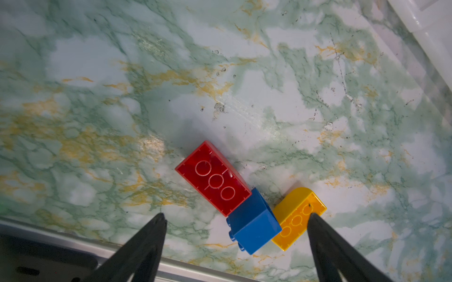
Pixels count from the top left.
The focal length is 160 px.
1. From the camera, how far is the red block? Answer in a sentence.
The camera is separated from the red block by 0.131 meters.
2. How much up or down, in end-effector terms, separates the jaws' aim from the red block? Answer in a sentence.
To line the gripper up with the red block in its own frame, it must move 0.003 meters up.
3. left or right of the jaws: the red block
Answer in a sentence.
The side of the gripper that the red block is on is the left.
